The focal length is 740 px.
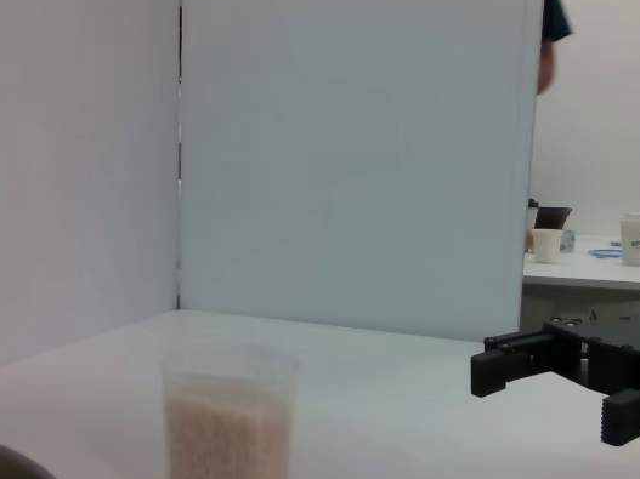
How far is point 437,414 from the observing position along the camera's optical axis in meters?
0.535

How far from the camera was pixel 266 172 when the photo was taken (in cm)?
82.8

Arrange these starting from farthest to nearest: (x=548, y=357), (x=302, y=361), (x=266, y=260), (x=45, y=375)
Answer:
(x=266, y=260), (x=302, y=361), (x=45, y=375), (x=548, y=357)

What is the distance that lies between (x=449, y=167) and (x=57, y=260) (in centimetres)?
39.3

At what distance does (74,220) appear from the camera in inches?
27.49

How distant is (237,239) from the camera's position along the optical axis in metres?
0.849

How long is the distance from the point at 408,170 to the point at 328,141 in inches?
3.67

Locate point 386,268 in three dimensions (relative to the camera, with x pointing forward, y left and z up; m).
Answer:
(0.792, -0.071, -0.031)

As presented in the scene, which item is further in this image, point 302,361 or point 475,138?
point 475,138

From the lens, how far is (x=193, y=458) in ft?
1.170

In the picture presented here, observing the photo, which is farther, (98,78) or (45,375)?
(98,78)

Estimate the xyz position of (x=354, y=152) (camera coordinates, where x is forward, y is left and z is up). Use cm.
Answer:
(79.1, -3.6, 9.3)

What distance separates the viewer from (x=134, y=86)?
76.9 centimetres

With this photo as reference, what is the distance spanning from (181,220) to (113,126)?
0.162 metres

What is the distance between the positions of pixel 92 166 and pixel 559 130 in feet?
4.920

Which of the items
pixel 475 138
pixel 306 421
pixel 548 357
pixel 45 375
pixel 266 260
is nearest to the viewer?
pixel 548 357

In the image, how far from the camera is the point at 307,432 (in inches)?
19.32

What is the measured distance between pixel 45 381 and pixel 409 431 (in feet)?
0.960

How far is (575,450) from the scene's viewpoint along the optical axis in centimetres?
47.6

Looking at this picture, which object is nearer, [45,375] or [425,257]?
[45,375]

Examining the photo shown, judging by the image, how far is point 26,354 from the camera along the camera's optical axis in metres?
0.651

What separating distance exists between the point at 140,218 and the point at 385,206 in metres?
0.264

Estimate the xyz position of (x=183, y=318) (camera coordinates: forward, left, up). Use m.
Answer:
(0.837, 0.155, -0.090)
